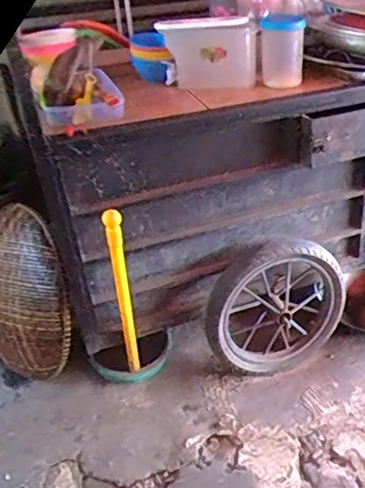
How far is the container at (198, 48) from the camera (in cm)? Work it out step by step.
Opposite edges: (154, 27), (256, 27)
True size: about 28.6 cm
Size in the image = 256 - 154 = 102 px
Focal length: about 550 px
Distance from the camera = focal length * true size / size in the image = 550 * 28.6 / 102 = 154.2 cm
